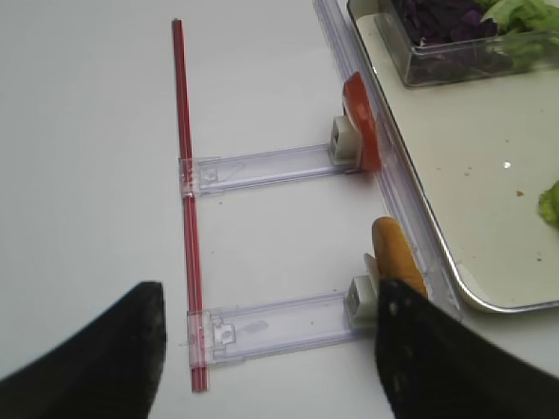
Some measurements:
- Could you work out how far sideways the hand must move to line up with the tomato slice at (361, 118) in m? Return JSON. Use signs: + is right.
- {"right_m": 0.073}
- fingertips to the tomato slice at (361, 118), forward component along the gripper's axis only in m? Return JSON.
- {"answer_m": 0.254}
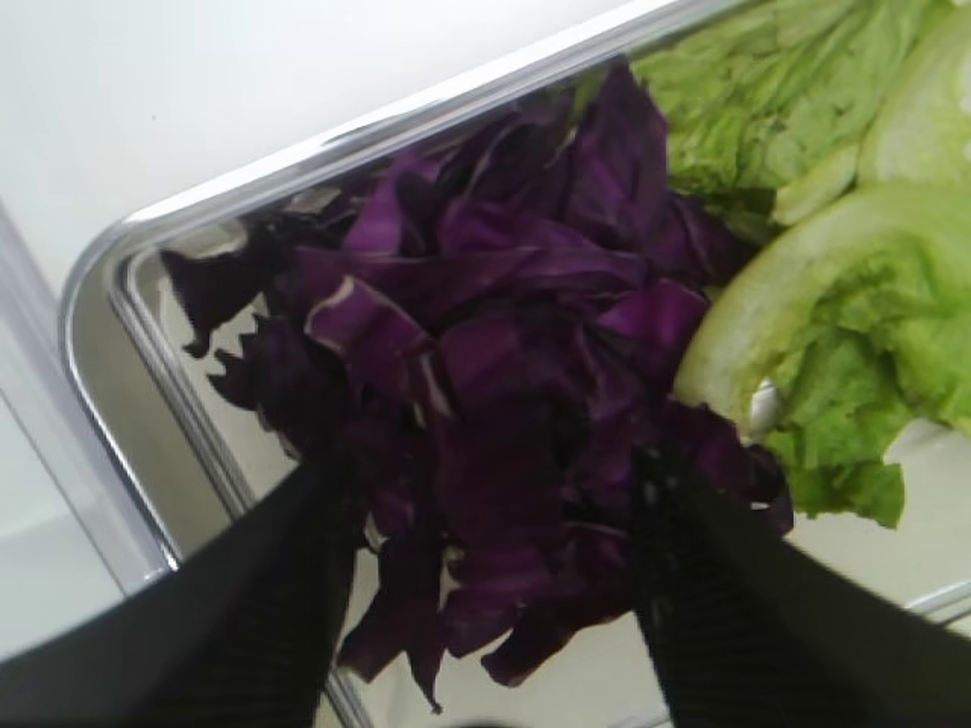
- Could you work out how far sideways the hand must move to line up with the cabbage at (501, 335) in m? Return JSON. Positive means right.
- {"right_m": 0.002}
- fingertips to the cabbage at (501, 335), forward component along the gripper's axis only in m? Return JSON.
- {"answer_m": 0.026}
